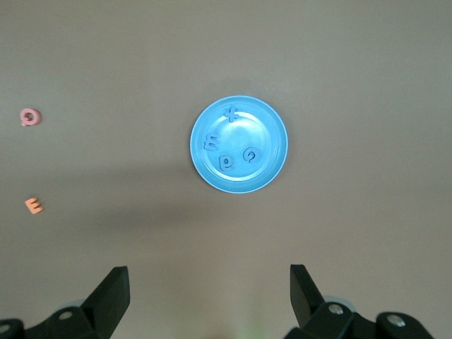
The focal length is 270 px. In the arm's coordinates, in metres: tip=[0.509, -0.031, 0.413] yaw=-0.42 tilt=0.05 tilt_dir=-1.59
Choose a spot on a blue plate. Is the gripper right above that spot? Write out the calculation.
Blue plate: pixel (265, 135)
Going straight down, the gripper lands at: (216, 167)
Gap right in the image: about 0.101 m
Gap up in the image: about 0.066 m
Image right, in the arm's axes = (cos(yaw), sin(yaw)) = (cos(-0.42), sin(-0.42)) = (0.913, -0.408)
Image up, in the arm's axes = (-sin(yaw), cos(yaw)) = (0.408, 0.913)
Move = gap right * image right + gap up * image up = 0.101 * (0.913, -0.408) + 0.066 * (0.408, 0.913) = (0.119, 0.019) m
Target = tip + move = (0.509, -0.031) + (0.119, 0.019) = (0.628, -0.012) m
Length of the move = sqrt(0.119^2 + 0.019^2) = 0.121 m
Lined up (within 0.02 m)? 0.121 >= 0.02, so no
